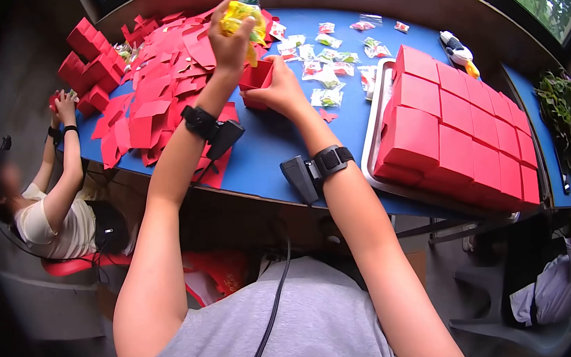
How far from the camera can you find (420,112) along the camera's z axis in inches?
9.47

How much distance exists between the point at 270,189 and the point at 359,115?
0.208 metres

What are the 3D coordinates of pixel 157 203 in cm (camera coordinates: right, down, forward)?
(-18.4, 3.9, 26.4)

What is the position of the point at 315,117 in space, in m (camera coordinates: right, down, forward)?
(0.044, -0.090, 0.306)

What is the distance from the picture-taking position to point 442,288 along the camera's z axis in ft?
2.971

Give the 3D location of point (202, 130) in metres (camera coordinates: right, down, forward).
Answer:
(-0.122, -0.068, 0.290)

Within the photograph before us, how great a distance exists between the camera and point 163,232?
231 millimetres

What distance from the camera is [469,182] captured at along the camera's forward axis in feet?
0.700

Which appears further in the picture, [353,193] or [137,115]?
[137,115]

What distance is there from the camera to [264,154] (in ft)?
1.194

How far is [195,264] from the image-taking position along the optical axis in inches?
35.34

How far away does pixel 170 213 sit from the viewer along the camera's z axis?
269 millimetres

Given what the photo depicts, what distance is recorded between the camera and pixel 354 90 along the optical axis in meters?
0.374

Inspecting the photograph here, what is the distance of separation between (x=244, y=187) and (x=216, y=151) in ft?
0.245

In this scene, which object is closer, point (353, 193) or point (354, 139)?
point (353, 193)

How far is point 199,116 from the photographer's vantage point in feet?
0.915

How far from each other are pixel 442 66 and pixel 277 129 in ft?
1.102

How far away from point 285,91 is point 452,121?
265 millimetres

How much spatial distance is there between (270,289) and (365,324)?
0.126 metres

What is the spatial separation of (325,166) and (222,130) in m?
0.164
